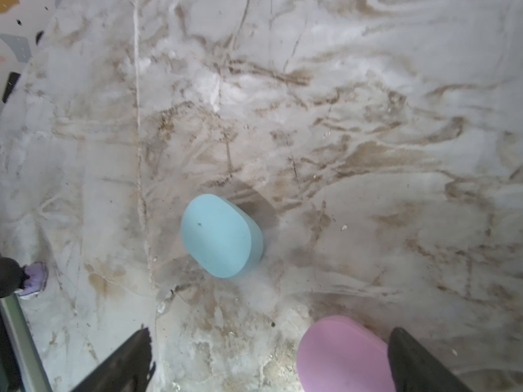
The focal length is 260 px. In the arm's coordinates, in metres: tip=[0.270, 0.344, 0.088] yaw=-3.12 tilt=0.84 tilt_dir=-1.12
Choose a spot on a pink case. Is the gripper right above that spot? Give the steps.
Pink case: at (342, 371)
Spot straight below the gripper: (315, 316)
Error right in the picture ≈ 0.017 m
Error up in the picture ≈ -0.021 m
Picture right, in the arm's axes = (cos(yaw), sin(yaw)) = (cos(-3.12), sin(-3.12)) = (-1.000, -0.022)
Picture up, in the arm's axes = (-sin(yaw), cos(yaw)) = (0.022, -1.000)
Move = error right × picture right + error up × picture up = 0.017 × (-1.000, -0.022) + (-0.021) × (0.022, -1.000) = (-0.017, 0.021) m
Target = tip + move = (0.270, 0.344) + (-0.017, 0.021) = (0.253, 0.365) m
Length of the move = √((-0.017)² + 0.021²) = 0.027 m
Lined up (within 0.02 m)? 0.027 ≥ 0.02, so no
